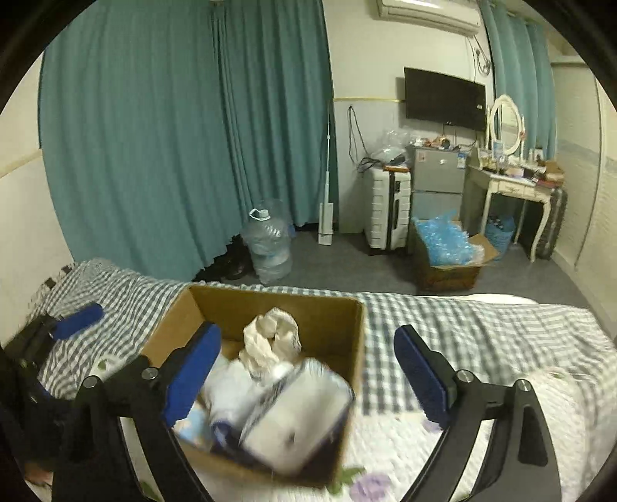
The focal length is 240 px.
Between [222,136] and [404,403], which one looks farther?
[222,136]

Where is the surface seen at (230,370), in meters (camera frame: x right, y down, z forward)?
(-0.088, 0.126, 0.238)

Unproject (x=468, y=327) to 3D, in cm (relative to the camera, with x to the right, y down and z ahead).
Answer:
(25.3, 10.7, 30.3)

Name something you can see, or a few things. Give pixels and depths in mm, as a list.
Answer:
- blurry white packet (297, 424): 126 mm
- brown cardboard box (346, 328): 258 mm

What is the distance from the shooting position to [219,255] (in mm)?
1751

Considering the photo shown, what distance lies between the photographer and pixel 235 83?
150.4 cm

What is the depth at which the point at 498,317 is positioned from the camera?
30.4 centimetres

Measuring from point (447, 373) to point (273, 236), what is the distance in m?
1.42

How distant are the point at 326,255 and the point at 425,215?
779 millimetres

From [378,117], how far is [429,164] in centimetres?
56.0

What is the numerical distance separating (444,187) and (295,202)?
1.22 m

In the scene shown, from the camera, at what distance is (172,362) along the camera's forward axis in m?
0.07

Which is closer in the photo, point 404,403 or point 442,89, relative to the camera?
point 404,403

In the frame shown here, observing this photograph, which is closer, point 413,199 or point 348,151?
point 413,199

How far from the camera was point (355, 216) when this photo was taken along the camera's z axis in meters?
1.96

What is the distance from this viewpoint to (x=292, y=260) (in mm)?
1753

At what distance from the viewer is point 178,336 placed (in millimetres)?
250

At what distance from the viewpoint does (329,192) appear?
6.285ft
